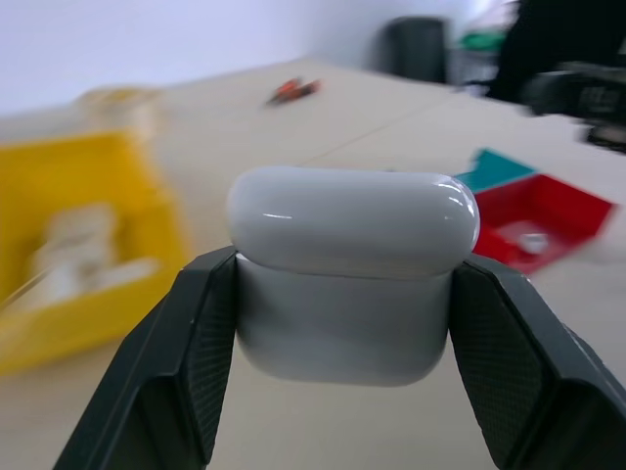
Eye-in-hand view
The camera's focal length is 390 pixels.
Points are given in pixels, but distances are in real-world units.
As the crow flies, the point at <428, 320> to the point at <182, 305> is 5 centimetres.
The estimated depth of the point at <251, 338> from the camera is 9 centimetres.
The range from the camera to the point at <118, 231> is 31 centimetres.
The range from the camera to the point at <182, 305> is 7 centimetres.
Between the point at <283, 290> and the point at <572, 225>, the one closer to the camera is the point at <283, 290>.
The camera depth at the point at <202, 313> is 7 centimetres.
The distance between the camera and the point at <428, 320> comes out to 8 centimetres.
